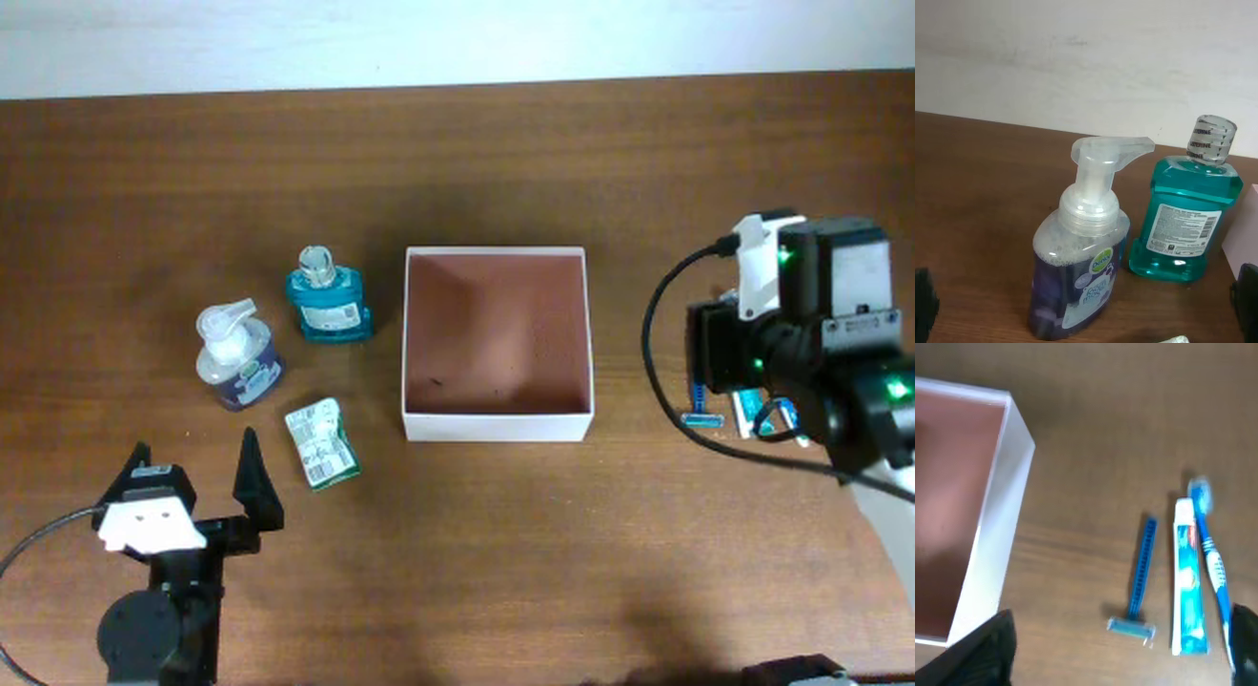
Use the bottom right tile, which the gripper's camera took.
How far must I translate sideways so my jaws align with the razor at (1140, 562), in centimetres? 2.8 centimetres right.
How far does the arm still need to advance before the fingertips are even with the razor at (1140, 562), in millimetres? 188 millimetres.
